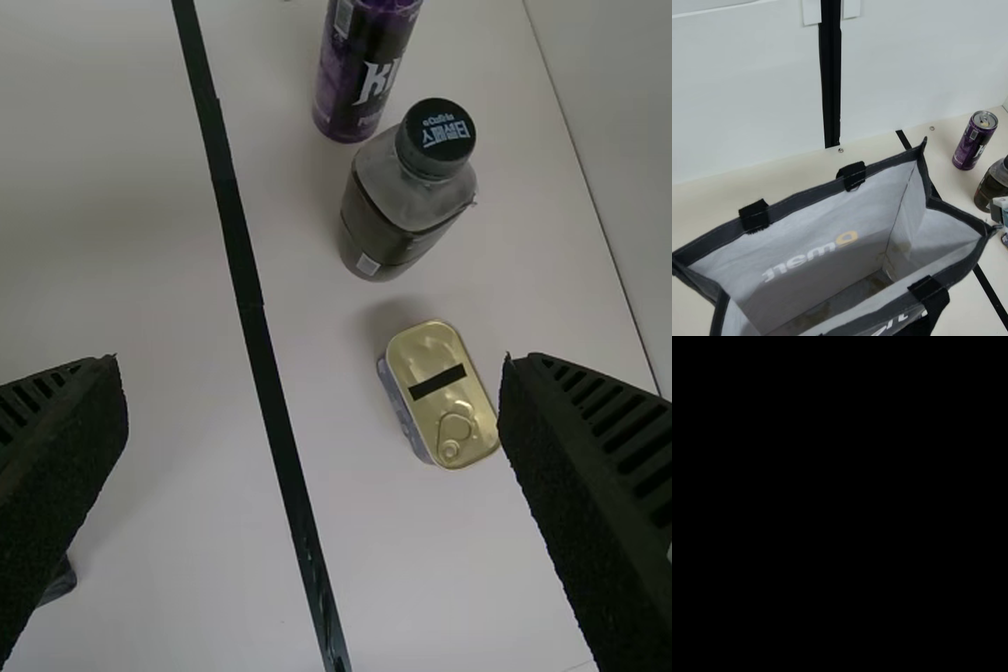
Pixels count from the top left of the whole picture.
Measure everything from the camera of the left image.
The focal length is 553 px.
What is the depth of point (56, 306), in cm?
39.2
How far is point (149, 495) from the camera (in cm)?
37.5
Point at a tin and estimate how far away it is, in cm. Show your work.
Location: (443, 400)
Endpoints: (405, 331), (470, 464)
Apparent span = √((470 - 405)² + (464 - 331)²) = 148 px
Real span ≈ 10.0 cm
Depth = focal length × real span / apparent span = 553 × 10.0 / 148 = 37.4 cm
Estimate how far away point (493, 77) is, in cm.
49.7
